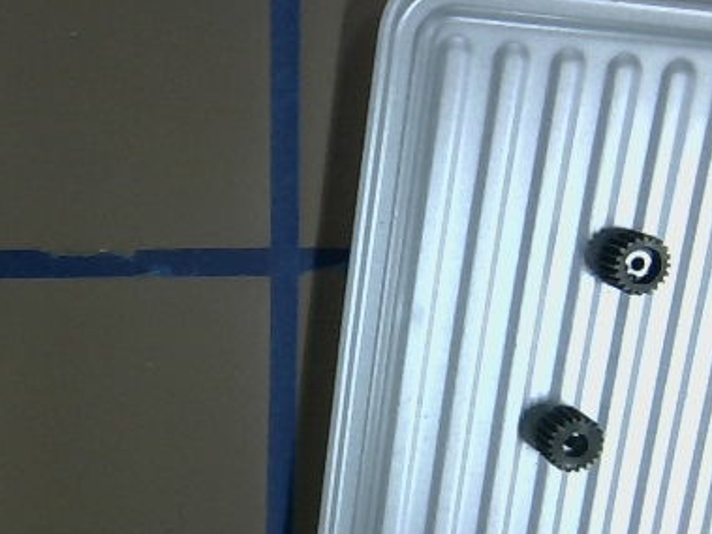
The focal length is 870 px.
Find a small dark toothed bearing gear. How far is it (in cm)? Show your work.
Pixel: (630, 260)
Opposite edges: (620, 289), (637, 231)
Size in the image = √((637 - 620)² + (289 - 231)²) = 60 px
Physical size ≈ 2.1 cm
Depth = focal length × physical size / size in the image = 870 × 2.1 / 60 = 30.4 cm
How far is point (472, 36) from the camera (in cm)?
29.8
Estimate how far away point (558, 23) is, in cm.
29.9
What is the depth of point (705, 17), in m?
0.303
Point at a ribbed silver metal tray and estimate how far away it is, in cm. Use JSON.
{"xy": [562, 100], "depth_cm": 30.5}
